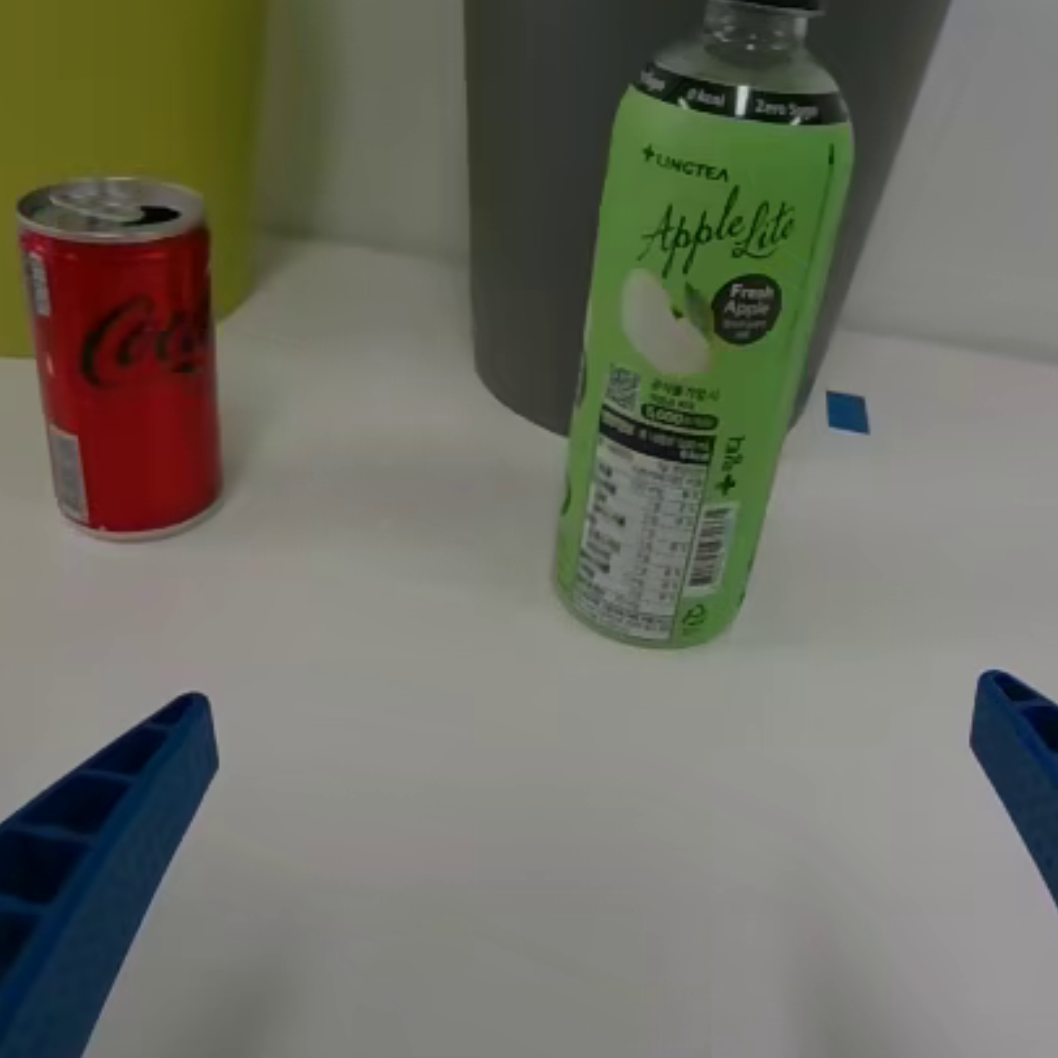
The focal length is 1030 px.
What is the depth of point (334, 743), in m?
0.268
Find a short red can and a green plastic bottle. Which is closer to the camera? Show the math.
Short red can: pixel (118, 300), depth ≈ 28.7 cm
Green plastic bottle: pixel (728, 186), depth ≈ 24.4 cm
Compare the depths: 24.4 < 28.7
Closer: green plastic bottle
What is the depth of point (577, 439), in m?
0.304
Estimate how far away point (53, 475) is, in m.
0.322
